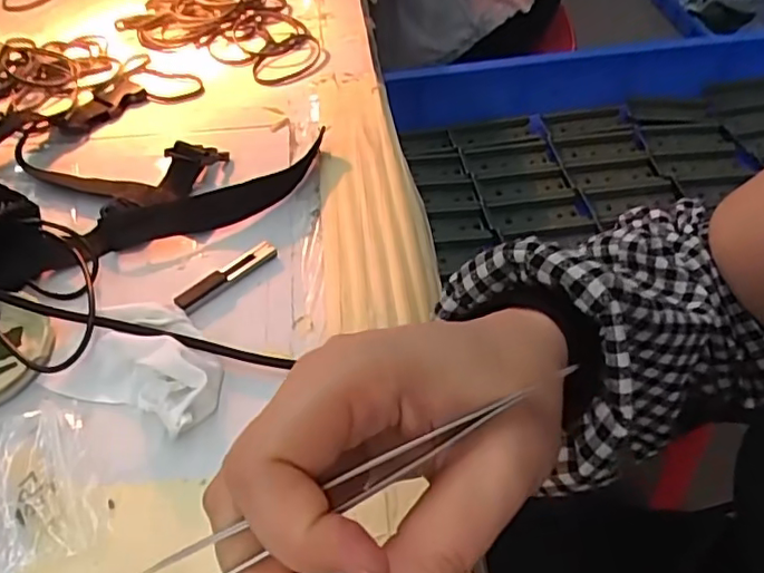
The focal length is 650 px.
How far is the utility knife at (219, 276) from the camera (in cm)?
38.8
